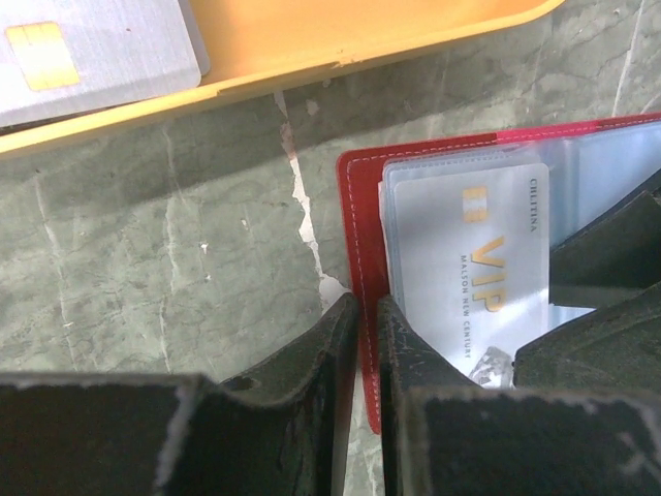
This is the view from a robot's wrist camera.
1. What is the forward (approach-axis) distance from the jaw tips to the silver plastic VIP credit card near <469, 237>?
0.7 in
2. Relative to the gripper, is the silver plastic VIP credit card near <469, 237> on the left?
no
